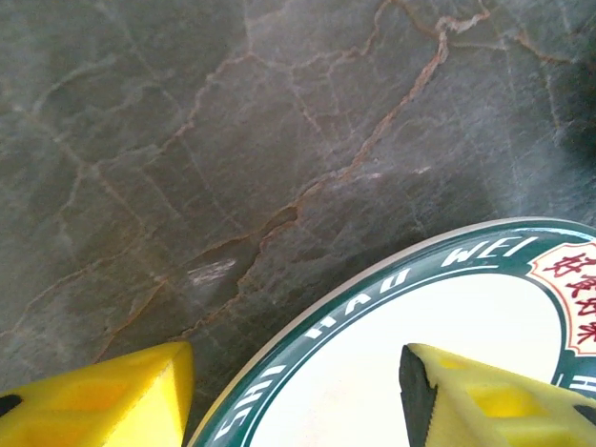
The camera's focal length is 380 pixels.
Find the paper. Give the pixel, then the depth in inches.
Not in frame
Estimate depth: the green-banded plate at (372, 376).
Around 4.6 inches
I'd like the distance from the camera to point (441, 226).
Around 4.4 inches
